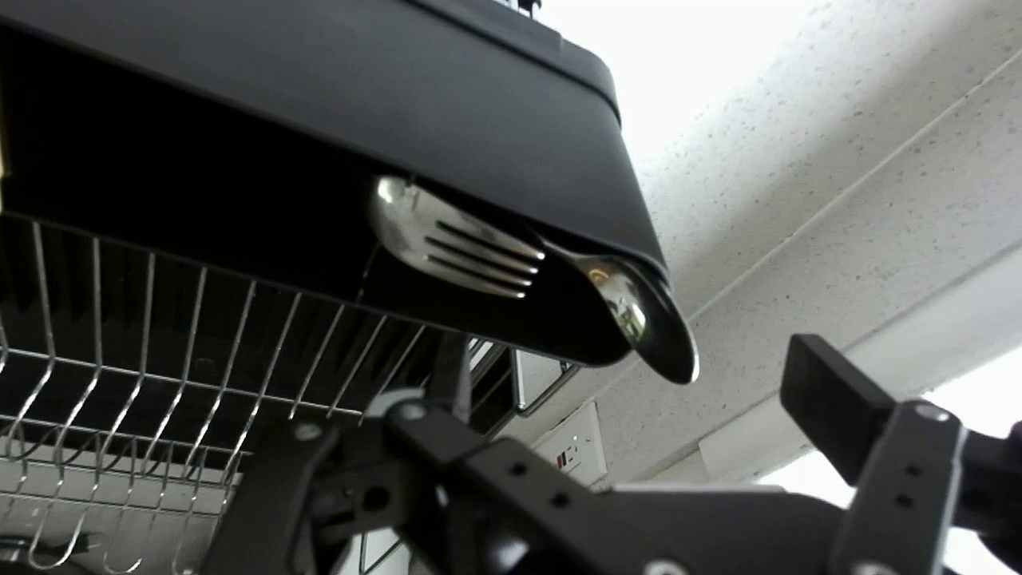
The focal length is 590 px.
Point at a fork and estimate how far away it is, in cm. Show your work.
Location: (459, 239)
Endpoints: (371, 204), (531, 285)
Span in pixels = sqrt((531 - 371)^2 + (285 - 204)^2) = 179 px
Actual span ≈ 5.2 cm
Distance = focal length * actual span / span in pixels = 590 * 5.2 / 179 = 17.1 cm
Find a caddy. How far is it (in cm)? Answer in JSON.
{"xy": [480, 104], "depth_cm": 19.6}
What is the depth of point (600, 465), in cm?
56.2
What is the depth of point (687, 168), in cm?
39.9
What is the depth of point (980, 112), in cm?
35.9
